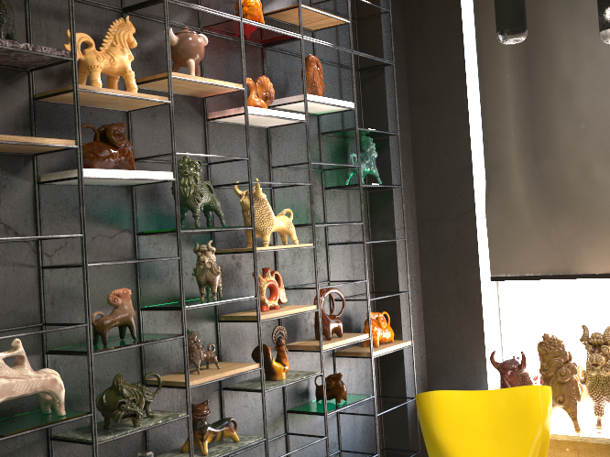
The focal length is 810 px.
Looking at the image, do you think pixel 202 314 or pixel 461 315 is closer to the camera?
pixel 202 314

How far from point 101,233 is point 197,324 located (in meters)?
0.72

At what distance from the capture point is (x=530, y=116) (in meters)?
4.95

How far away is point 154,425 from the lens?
336 cm

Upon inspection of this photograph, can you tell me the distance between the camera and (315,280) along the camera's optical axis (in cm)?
433

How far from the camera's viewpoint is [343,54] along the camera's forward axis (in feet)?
17.0

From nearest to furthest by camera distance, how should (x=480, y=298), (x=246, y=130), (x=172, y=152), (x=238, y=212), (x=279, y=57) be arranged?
(x=172, y=152)
(x=246, y=130)
(x=238, y=212)
(x=279, y=57)
(x=480, y=298)

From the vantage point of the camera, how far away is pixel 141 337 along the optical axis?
138 inches

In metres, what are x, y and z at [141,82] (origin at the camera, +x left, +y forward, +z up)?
(0.73, 3.64, 0.65)

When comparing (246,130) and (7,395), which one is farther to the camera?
(246,130)

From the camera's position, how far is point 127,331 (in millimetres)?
3623

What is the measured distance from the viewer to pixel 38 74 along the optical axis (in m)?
3.32

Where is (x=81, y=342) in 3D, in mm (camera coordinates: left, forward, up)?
(921, 3422, -467)

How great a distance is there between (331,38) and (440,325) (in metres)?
2.01

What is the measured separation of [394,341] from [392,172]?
1082 millimetres

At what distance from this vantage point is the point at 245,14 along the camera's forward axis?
4.15 meters

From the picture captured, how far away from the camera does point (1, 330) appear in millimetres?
3125

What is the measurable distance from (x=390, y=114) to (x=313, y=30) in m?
0.77

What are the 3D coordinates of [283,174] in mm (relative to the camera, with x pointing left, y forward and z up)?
(120, 4586, 306)

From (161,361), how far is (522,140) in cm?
263

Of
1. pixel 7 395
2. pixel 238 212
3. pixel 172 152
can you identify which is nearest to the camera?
pixel 7 395

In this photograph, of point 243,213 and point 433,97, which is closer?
point 243,213

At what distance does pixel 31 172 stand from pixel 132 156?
402mm
